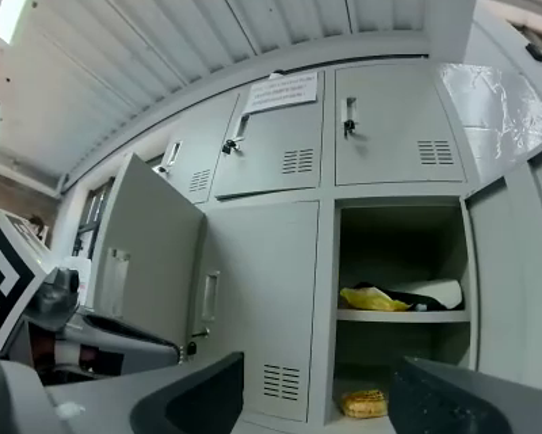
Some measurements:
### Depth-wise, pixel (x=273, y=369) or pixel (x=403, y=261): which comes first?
pixel (x=273, y=369)

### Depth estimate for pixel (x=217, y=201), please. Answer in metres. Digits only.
0.520

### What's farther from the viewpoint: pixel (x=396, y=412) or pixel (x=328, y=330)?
pixel (x=328, y=330)

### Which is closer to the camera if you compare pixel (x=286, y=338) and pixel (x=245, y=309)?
pixel (x=286, y=338)

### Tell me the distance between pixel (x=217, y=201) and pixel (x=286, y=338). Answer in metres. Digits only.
0.356

